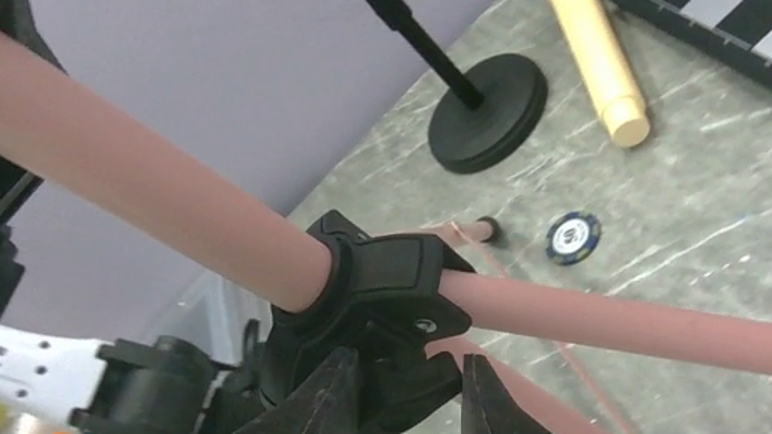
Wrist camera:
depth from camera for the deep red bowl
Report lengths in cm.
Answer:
No deep red bowl in view
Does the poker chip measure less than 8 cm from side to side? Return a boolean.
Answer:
True
